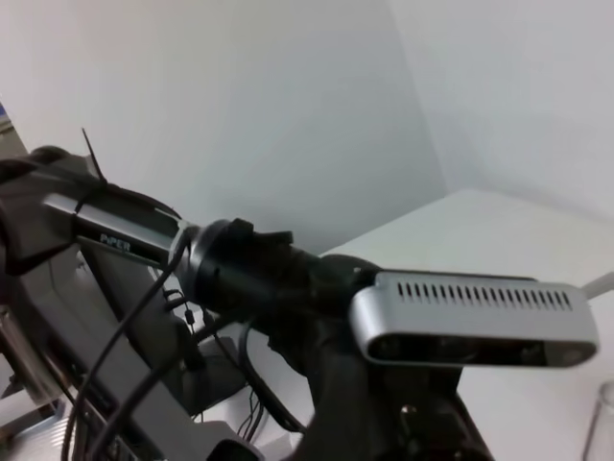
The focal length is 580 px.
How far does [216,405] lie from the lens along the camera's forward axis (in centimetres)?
87.6

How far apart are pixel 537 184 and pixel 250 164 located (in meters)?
0.697

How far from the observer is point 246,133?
1472 millimetres

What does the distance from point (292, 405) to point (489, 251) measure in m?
0.469

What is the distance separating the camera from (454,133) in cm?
141.7

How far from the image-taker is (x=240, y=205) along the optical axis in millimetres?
1537

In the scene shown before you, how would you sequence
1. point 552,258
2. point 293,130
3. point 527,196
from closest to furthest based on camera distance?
point 552,258
point 527,196
point 293,130

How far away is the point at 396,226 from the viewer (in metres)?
1.328

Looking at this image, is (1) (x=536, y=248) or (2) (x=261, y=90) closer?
(1) (x=536, y=248)

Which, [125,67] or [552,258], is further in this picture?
[125,67]

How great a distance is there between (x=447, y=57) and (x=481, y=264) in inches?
20.28

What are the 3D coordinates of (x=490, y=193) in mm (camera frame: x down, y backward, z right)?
(-118, -1286, 426)

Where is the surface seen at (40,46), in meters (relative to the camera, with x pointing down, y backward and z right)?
(-0.447, -1.309, -0.569)

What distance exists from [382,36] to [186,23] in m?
0.476

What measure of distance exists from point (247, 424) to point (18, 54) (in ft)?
3.292

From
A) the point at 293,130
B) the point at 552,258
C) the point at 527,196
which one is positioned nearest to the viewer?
the point at 552,258

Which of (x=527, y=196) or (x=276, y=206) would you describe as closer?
(x=527, y=196)

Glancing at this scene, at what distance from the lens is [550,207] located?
111.6 centimetres

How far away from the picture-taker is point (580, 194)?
3.280ft

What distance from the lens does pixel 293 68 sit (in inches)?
56.74

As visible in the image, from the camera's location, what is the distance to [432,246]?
115.5cm

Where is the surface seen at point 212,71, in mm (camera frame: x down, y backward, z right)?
(-421, -1403, -201)

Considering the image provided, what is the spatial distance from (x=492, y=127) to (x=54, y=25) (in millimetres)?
974
